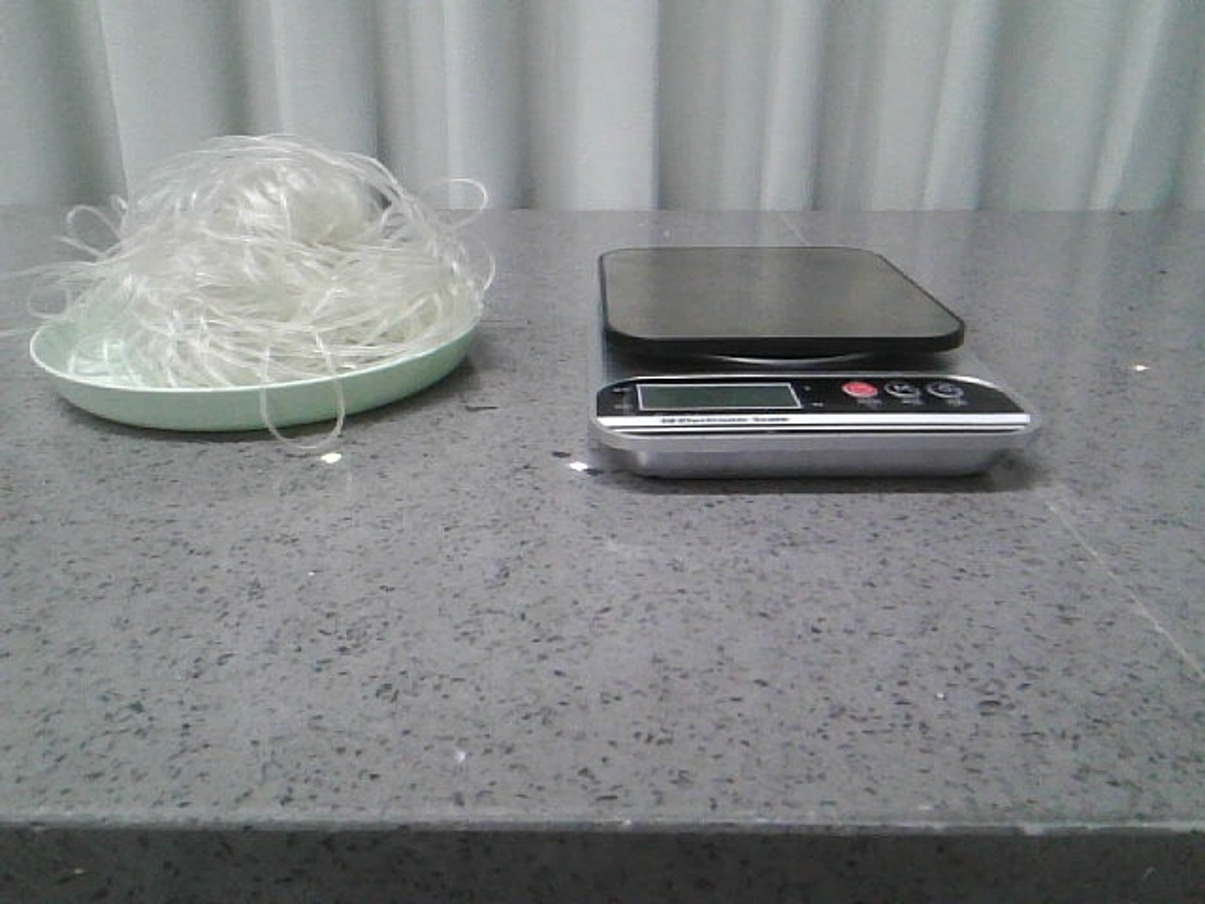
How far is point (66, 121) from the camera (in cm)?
79.1
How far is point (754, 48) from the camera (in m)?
0.767
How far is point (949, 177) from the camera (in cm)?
75.2
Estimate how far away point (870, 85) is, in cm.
79.4
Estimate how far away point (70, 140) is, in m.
0.798
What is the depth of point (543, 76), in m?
0.801
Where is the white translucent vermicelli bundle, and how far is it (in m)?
(257, 260), 0.343 m
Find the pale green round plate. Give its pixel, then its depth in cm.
(138, 371), 35.6 cm
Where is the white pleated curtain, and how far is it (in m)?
(556, 106), 0.804 m
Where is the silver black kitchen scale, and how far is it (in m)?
(739, 362), 0.347 m
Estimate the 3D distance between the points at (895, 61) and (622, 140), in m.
0.250
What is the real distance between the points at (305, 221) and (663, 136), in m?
0.499
